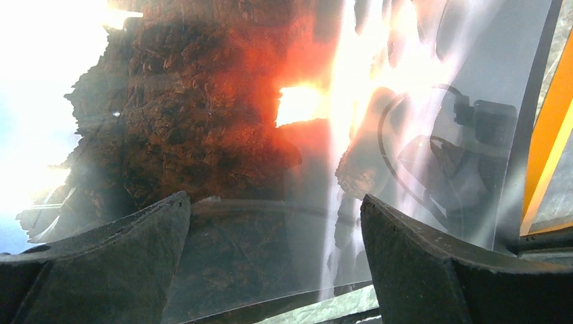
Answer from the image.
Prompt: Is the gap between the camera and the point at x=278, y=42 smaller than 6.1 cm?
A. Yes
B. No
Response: B

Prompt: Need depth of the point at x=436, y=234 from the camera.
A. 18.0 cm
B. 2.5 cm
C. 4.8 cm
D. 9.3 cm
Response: D

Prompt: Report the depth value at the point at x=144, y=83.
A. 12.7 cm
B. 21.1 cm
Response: A

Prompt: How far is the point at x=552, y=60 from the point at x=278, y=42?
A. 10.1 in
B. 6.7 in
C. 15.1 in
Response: A

